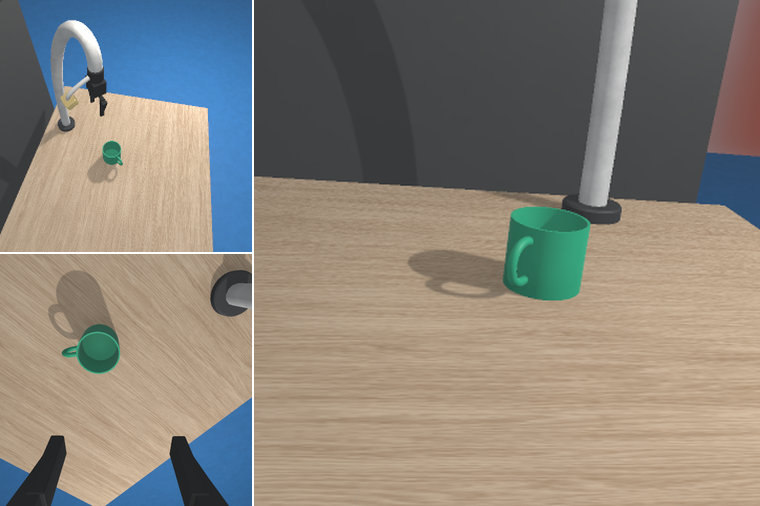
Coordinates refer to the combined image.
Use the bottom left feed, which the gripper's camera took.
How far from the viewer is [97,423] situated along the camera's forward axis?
1.883ft

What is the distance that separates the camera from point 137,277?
16.50 inches

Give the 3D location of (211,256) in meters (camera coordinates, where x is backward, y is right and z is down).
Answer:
(-0.413, 0.171, -0.249)

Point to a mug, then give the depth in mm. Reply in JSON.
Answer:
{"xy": [96, 349], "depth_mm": 475}

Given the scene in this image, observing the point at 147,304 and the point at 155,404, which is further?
the point at 155,404

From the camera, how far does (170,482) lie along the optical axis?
1.857m

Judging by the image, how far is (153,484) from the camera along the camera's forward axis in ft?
6.088

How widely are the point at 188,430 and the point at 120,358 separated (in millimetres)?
307

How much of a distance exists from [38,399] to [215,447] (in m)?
1.607

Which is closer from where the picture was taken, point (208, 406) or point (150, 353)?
point (150, 353)

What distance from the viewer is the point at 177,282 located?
0.429 meters

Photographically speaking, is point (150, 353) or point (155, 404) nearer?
point (150, 353)

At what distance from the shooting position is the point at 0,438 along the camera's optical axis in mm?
574

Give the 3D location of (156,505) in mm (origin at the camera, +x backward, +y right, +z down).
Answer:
(-1993, 301, 1235)

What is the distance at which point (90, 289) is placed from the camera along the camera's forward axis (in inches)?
16.61

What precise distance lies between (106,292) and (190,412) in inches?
15.26

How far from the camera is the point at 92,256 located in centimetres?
39.7

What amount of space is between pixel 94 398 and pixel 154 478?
1569 millimetres
